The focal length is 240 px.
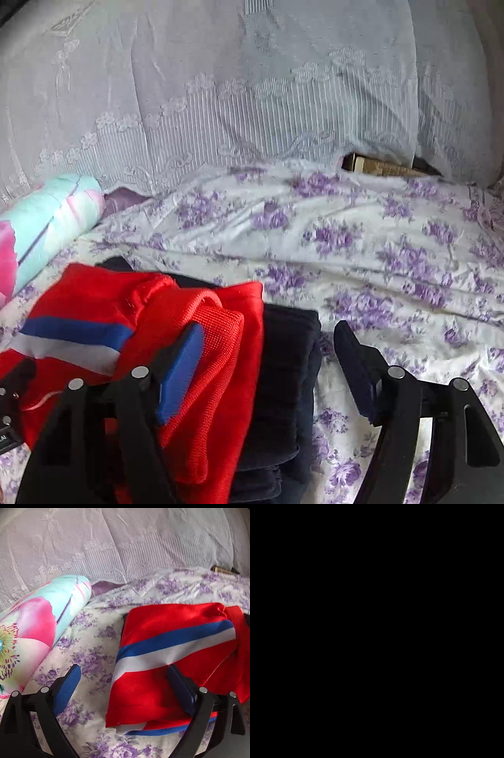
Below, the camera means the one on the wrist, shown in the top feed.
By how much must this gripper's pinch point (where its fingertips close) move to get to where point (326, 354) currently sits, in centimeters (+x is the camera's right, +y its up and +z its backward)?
(5.1, -4.2, -5.2)

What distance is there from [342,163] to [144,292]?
31.7 cm

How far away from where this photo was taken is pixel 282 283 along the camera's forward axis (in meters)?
0.236

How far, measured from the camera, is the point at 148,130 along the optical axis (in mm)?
367

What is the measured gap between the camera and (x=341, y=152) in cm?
30.7

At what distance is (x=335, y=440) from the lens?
0.114m

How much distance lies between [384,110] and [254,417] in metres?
0.372

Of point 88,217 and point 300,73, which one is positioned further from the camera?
point 88,217

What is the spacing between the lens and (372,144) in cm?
29.1

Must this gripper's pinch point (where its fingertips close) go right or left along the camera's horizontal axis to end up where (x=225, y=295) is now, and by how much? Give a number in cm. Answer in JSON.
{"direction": "left", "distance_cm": 2.7}

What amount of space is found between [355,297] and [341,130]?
0.752 feet

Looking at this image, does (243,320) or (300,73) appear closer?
(243,320)

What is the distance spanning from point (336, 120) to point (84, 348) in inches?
14.53

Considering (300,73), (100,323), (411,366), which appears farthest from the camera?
(300,73)

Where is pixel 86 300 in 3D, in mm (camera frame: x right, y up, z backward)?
(-122, -32, -141)

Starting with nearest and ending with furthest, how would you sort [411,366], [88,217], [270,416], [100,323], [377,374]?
1. [377,374]
2. [270,416]
3. [100,323]
4. [411,366]
5. [88,217]

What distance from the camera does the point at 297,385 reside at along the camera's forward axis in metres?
0.105

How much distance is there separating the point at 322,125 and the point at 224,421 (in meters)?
0.343

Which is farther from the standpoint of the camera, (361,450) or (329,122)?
(329,122)

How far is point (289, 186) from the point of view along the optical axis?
0.958ft

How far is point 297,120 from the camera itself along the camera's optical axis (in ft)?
0.970

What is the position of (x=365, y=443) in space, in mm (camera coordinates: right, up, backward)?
(71, -125, -105)

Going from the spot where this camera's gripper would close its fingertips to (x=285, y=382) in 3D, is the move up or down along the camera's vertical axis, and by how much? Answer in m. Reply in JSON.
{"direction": "down", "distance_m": 0.022}

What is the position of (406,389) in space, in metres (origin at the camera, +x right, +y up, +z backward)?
(0.049, -0.044, -0.055)

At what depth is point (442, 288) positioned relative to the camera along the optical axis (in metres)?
0.195

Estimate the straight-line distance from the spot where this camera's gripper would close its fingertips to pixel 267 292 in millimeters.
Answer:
109

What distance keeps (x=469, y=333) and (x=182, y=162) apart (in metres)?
0.468
